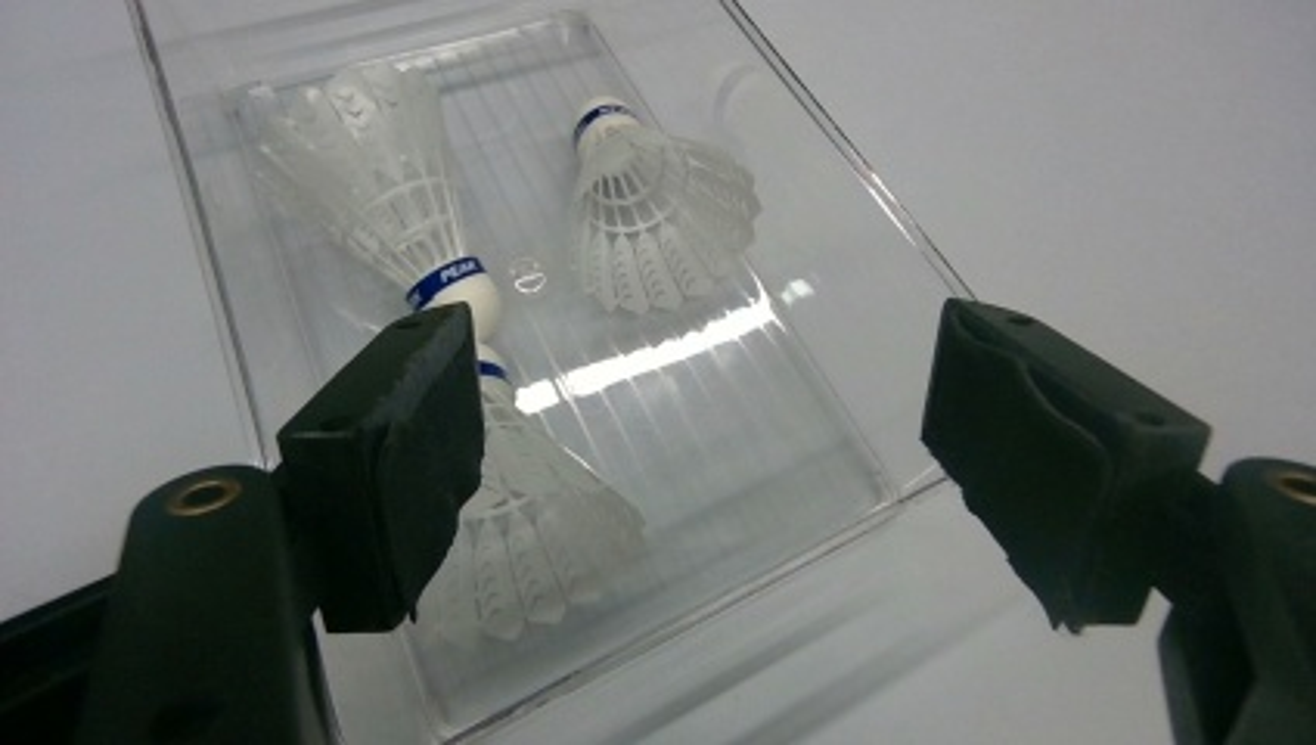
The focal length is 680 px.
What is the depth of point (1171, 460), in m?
0.07
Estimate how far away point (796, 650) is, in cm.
19.4
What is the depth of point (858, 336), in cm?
24.5
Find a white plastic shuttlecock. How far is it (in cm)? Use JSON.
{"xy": [665, 203], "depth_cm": 24.5}
